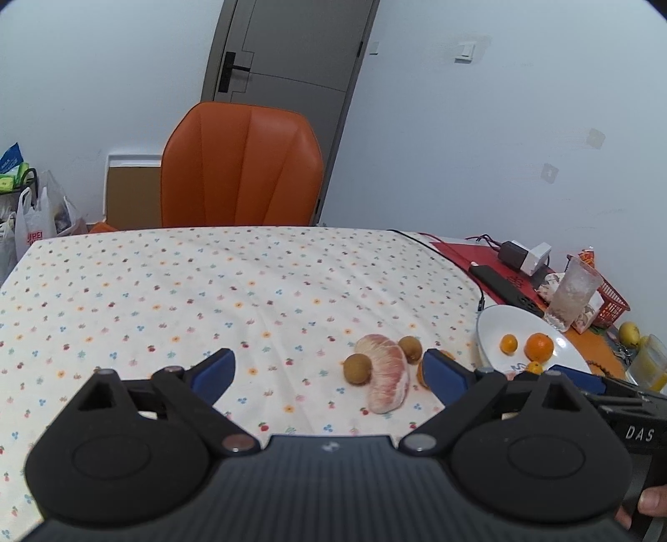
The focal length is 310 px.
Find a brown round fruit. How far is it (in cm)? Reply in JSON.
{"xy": [357, 367], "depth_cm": 26.5}
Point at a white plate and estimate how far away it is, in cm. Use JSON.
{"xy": [499, 320], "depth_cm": 37.1}
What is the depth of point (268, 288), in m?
0.358
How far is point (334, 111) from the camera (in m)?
1.728
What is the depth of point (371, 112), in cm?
154.3
